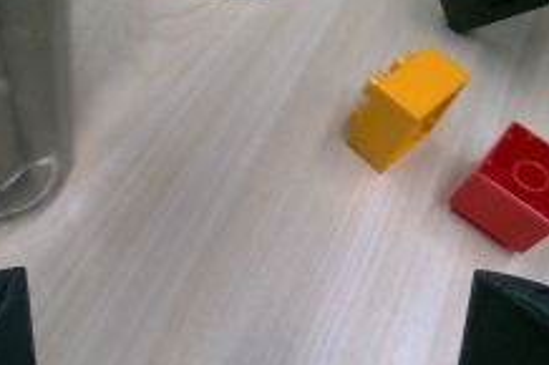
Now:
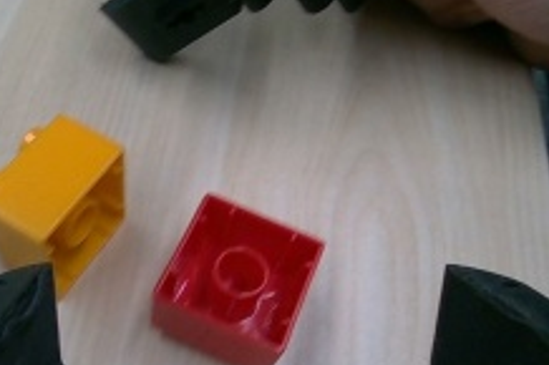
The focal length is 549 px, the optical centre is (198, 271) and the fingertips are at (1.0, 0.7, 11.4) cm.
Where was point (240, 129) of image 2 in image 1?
[515, 94]
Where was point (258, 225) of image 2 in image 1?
[547, 150]
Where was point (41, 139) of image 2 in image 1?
[416, 57]
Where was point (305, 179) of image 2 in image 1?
out of view
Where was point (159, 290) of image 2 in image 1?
[479, 171]
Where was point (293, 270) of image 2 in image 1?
out of view
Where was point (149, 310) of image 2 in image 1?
[440, 194]
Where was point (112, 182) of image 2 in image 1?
[448, 99]
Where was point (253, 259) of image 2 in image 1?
[540, 170]
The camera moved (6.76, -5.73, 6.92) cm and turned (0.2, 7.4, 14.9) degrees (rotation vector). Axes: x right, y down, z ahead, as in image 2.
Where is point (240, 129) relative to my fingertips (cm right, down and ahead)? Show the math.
In image 1: (515, 94)
Lens distortion: small
Corrected for the turn = (515, 94) rotated by (-0.2, -7.4, -14.9) degrees = (376, 44)
Shift in x = 376 - 240 = 136 px
Pixels from centre = 376 - 198 = 178 px
Depth = (focal length × move right - pixels from centre × move ahead) / shift = (549 × 6.76 - 178 × 6.92) / 136 = (3711.24 - 1231.76) / 136 = 2479.48 / 136 = 18.2 cm
Right of the camera = (x - centre x) × depth / focal length = (240 - 198) × 18.2 / 549 = 1.4 cm
Down from the camera = (y - centre y) × depth / focal length = (129 - 271) × 18.2 / 549 = -4.7 cm
Offset = (right, down, depth) - fingertips = (1.4, -4.7, 18.2) - (1.0, 0.7, 11.4) = (0.4, -5.4, 6.8) cm
Between the fingers? no
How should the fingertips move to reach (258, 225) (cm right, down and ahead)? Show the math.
In image 1: (547, 150)
Lens distortion: small
Corrected for the turn = (547, 150) rotated by (-0.2, -7.4, -14.9) degrees = (416, 88)
Shift in x = 416 - 258 = 158 px
Pixels from centre = 416 - 198 = 218 px
Depth = (focal length × move right - pixels from centre × move ahead) / shift = (549 × 6.76 - 218 × 6.92) / 158 = (3711.24 - 1508.56) / 158 = 2202.68 / 158 = 13.9 cm
Right of the camera = (x - centre x) × depth / focal length = (258 - 198) × 13.9 / 549 = 1.5 cm
Down from the camera = (y - centre y) × depth / focal length = (225 - 271) × 13.9 / 549 = -1.2 cm
Offset = (right, down, depth) - fingertips = (1.5, -1.2, 13.9) - (1.0, 0.7, 11.4) = (0.5, -1.9, 2.5) cm
Between the fingers? no
